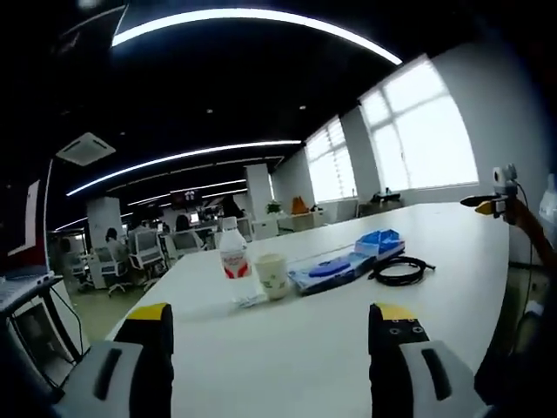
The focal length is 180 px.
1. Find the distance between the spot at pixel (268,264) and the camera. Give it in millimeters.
approximately 357 mm
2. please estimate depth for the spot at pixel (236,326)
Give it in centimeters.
approximately 27.3 cm
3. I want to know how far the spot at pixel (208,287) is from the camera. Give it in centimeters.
approximately 47.3 cm
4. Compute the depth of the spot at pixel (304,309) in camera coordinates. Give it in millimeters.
approximately 301 mm
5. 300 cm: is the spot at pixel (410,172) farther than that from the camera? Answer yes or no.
no
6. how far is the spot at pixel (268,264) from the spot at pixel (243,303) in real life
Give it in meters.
approximately 0.100 m
